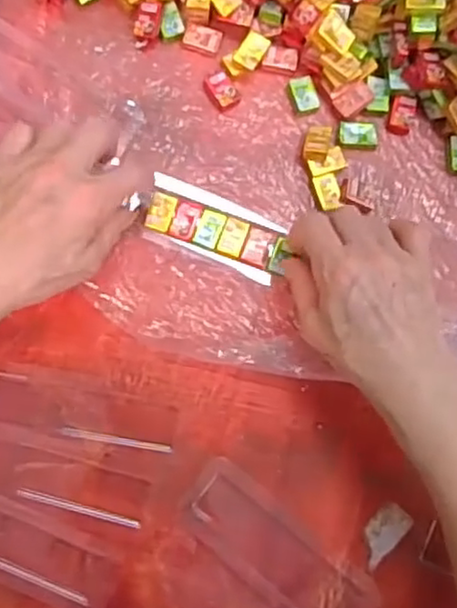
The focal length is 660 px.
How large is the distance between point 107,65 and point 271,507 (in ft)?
1.07

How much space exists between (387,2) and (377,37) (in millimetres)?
25

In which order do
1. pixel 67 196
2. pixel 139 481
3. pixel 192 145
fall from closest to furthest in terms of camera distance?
pixel 67 196
pixel 139 481
pixel 192 145

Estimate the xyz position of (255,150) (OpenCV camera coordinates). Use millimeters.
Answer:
(18, -109, 475)

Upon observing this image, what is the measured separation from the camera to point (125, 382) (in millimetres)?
434

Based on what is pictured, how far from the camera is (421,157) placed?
0.49 metres

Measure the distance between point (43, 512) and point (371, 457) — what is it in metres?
0.22

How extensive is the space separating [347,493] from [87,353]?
196 mm

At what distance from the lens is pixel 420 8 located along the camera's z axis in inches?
17.91

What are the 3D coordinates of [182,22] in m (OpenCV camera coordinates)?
(-0.034, -0.201, 0.476)

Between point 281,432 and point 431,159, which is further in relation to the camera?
point 431,159

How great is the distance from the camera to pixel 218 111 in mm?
477

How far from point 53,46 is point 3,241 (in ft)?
0.64

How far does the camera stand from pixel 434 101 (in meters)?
0.48

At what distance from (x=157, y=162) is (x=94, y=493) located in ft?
0.75

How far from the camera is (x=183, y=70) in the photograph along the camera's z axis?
1.565ft

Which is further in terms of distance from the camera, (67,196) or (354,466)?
(354,466)

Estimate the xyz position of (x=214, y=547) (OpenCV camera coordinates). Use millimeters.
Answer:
(-10, 157, 423)

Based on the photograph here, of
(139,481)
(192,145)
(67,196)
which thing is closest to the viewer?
(67,196)

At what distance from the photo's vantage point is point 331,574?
43.0 cm

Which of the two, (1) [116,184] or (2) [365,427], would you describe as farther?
(2) [365,427]

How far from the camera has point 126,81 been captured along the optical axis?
18.50 inches

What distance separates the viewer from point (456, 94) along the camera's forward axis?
1.572 ft
